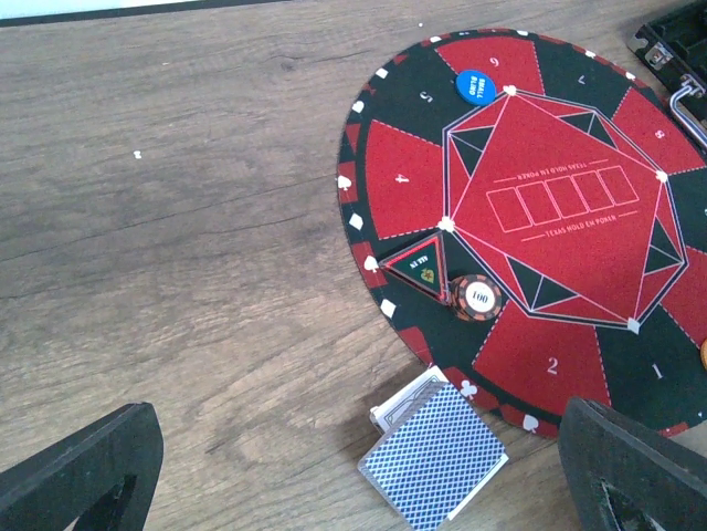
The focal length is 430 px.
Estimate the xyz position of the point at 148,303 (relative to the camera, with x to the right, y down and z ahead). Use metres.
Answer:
(-0.162, 0.026, 0.333)

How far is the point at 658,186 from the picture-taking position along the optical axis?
493 millimetres

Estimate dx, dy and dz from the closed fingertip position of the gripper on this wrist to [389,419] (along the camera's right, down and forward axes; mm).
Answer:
(23, 77, 227)

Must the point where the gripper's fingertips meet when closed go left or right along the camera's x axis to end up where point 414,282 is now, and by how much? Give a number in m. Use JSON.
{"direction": "right", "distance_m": 0.049}

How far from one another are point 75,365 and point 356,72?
0.38 metres

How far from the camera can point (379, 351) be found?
1.170 feet

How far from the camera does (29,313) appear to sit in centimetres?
31.3

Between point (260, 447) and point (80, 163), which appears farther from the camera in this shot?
point (80, 163)

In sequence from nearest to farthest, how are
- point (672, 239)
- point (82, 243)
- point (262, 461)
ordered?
point (262, 461)
point (82, 243)
point (672, 239)

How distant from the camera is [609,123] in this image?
51.5 cm

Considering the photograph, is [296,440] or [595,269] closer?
[296,440]

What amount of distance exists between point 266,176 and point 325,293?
0.403 feet

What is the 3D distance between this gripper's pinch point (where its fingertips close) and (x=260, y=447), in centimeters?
24.7

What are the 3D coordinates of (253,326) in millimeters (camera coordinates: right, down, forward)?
(-82, 45, 343)

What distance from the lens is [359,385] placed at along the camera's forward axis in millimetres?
343

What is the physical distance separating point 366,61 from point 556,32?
0.914ft

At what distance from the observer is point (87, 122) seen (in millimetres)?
379

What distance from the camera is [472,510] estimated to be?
1.071 ft

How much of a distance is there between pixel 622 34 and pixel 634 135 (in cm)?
18.1

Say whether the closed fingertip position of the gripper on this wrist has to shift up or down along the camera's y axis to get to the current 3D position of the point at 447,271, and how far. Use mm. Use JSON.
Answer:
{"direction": "up", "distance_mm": 33}

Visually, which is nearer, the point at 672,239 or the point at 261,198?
the point at 261,198

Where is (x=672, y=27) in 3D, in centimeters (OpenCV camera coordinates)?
(41.4, -31.9, 56.5)

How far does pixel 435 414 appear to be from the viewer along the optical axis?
30.7 cm

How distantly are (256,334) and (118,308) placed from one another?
0.11 m

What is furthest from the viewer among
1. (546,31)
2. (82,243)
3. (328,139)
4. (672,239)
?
(546,31)

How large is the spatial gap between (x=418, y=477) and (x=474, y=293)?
0.15m

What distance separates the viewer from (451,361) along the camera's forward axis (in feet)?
1.20
